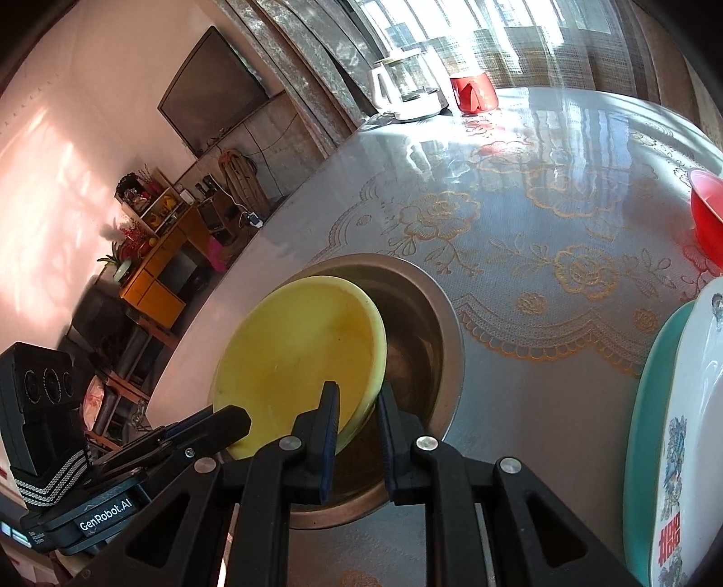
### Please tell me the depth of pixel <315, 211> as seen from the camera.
41.0 centimetres

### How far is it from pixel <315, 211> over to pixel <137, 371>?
272.5 centimetres

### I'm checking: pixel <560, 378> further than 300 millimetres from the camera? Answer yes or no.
No

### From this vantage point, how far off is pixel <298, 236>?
38.3 centimetres

